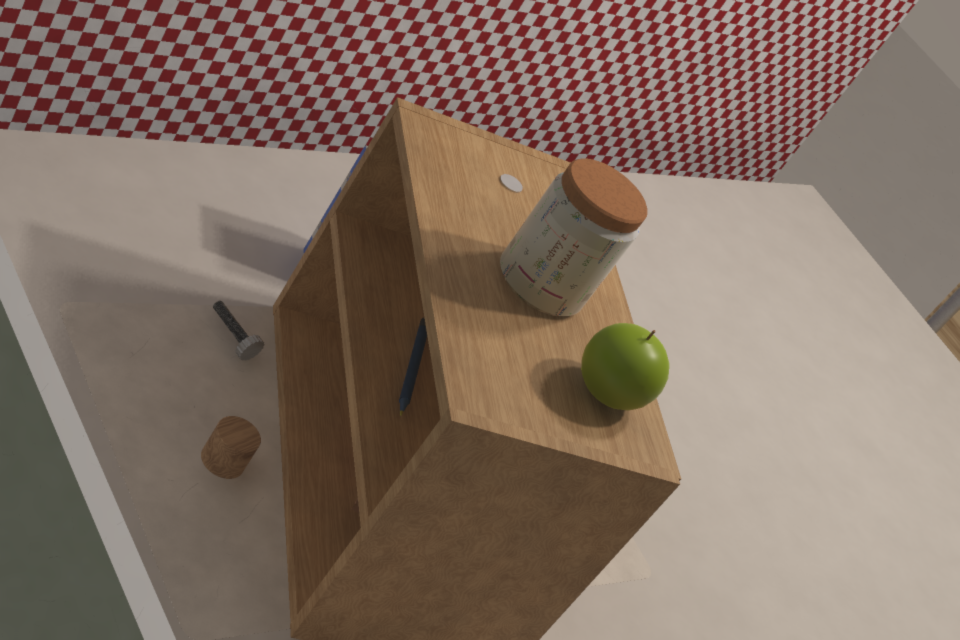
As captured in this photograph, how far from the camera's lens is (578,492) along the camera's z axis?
1.194 m

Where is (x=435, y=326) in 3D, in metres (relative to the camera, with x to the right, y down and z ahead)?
(-0.036, 0.005, 1.190)

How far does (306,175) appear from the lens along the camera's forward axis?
5.847 ft

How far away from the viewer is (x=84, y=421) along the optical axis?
1.332 metres

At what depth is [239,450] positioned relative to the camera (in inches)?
52.97

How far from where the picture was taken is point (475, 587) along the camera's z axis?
126.3 centimetres

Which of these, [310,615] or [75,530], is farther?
[310,615]

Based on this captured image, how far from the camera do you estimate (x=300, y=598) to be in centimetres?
129.4

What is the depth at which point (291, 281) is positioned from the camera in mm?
1545

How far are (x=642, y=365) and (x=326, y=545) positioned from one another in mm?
358

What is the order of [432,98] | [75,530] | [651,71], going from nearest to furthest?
[75,530], [432,98], [651,71]

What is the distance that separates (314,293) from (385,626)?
40.9cm

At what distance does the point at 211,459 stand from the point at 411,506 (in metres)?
0.263

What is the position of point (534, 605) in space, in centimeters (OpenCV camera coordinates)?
(4.7, 24.8, 129.3)

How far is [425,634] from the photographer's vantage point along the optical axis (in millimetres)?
1300

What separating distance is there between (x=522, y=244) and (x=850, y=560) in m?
0.752

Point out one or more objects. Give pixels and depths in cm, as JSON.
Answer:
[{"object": "pen", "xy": [413, 366], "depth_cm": 135.4}, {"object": "cylinder", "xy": [230, 447], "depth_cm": 134.3}]

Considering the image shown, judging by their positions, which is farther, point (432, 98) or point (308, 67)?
point (432, 98)
